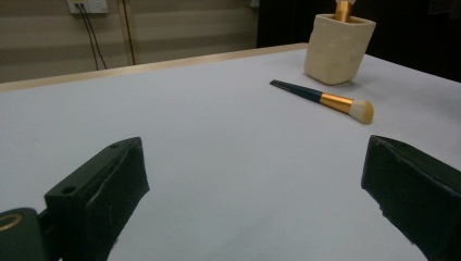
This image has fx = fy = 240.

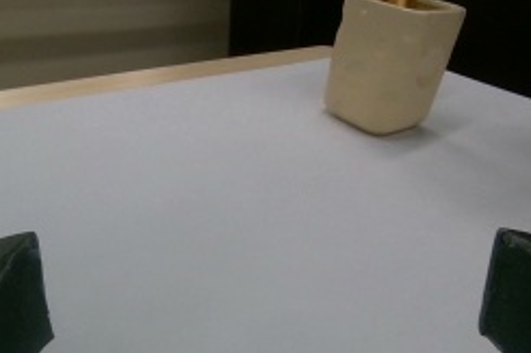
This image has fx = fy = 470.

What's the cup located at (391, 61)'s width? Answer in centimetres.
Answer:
roughly 9.3cm
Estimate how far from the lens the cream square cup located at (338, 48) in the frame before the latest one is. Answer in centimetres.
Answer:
roughly 39.0cm
